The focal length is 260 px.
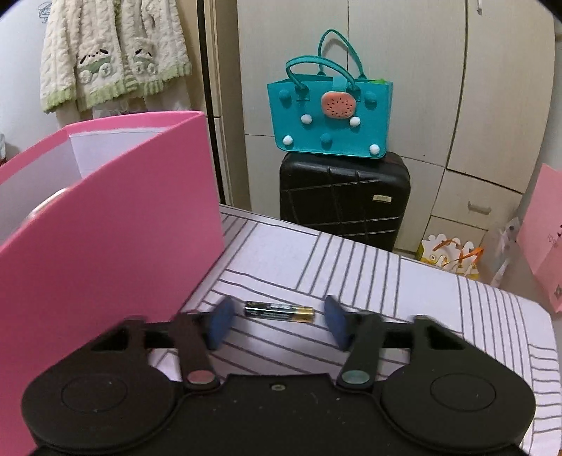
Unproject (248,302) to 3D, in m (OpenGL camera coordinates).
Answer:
(-0.020, -0.039, -0.170)

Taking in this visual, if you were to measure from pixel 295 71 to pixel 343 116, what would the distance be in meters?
0.276

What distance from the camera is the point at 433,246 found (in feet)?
2.880

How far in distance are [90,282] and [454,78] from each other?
2.944 ft

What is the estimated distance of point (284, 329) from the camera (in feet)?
0.520

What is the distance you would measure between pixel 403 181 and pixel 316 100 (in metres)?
0.304

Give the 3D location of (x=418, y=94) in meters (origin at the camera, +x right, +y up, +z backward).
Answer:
(0.422, 0.445, -0.610)

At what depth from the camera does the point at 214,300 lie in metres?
0.175

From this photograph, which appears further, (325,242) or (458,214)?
(458,214)

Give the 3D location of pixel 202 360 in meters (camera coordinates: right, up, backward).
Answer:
(-0.021, -0.032, -0.064)

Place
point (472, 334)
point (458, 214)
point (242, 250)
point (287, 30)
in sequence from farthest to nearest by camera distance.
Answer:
point (458, 214) > point (287, 30) > point (242, 250) > point (472, 334)

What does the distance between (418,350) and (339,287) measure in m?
0.120

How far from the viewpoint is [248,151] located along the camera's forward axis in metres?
0.950

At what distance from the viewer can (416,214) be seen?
0.869 m

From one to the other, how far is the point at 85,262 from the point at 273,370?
0.370ft

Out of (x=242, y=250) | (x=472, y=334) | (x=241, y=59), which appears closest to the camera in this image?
(x=472, y=334)

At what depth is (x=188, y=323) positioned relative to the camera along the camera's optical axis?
8.5 cm

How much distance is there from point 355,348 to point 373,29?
2.732ft

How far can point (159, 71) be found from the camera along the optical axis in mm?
754

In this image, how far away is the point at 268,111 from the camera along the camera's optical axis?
0.818 m

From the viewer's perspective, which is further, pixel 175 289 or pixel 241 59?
pixel 241 59

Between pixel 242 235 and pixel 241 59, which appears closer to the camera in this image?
pixel 242 235

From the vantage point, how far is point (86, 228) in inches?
3.32
